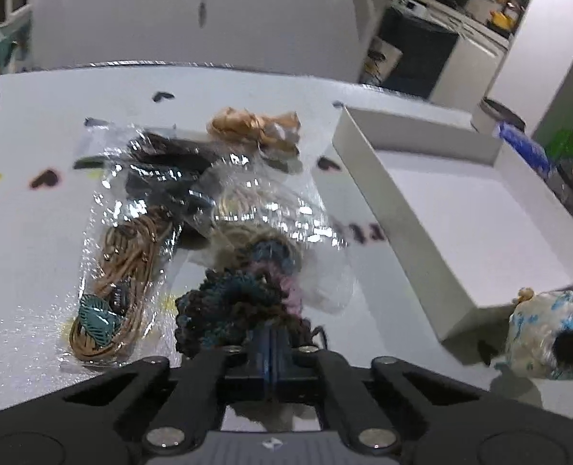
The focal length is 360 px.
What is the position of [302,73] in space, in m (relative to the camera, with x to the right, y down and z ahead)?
(0.061, -0.566, 1.182)

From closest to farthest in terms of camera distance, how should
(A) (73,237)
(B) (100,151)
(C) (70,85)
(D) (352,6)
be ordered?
1. (A) (73,237)
2. (B) (100,151)
3. (C) (70,85)
4. (D) (352,6)

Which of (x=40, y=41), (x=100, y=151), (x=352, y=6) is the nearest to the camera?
(x=100, y=151)

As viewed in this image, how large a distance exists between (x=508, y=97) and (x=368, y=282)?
1995 millimetres

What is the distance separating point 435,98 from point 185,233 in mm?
2524

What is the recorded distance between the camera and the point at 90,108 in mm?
372

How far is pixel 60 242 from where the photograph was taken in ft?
0.78

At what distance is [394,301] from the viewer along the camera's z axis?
0.28 m

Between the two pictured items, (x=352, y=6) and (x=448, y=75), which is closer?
(x=352, y=6)

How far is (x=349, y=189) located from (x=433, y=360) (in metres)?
0.20

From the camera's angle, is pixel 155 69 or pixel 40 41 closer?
pixel 155 69

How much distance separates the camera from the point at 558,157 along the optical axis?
58.21 inches

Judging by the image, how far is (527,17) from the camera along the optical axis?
138.7cm

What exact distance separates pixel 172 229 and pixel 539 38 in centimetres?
210.5

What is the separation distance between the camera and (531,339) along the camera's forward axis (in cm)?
18.3

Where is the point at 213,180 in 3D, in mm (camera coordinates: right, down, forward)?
(-56, -40, 269)

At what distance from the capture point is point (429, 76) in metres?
1.35

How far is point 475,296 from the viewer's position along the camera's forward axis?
0.31 m

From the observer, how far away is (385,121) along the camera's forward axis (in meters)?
0.42

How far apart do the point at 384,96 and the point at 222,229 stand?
1.585 feet

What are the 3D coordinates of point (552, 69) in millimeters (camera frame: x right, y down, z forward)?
(1375, -857, 1325)

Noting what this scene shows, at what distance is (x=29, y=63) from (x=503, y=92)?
224.6cm
